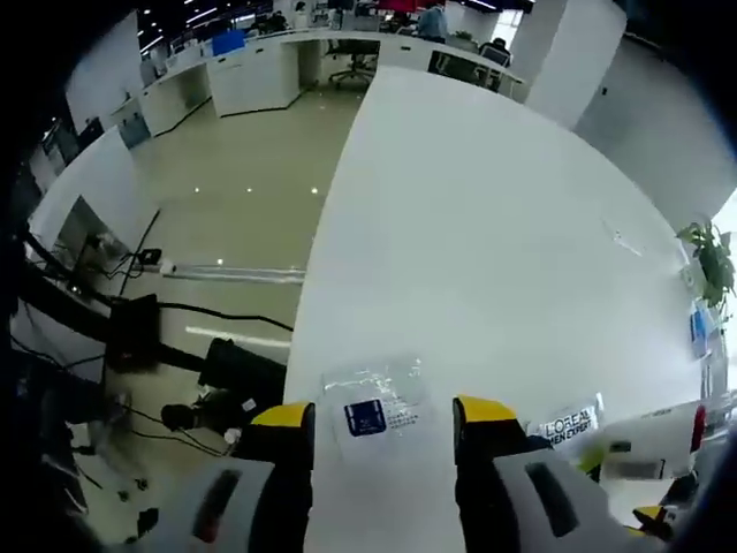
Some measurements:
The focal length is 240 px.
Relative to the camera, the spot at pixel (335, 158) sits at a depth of 52in.
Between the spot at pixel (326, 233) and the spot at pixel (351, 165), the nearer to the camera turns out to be the spot at pixel (326, 233).
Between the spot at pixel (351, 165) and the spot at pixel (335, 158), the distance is 52in.
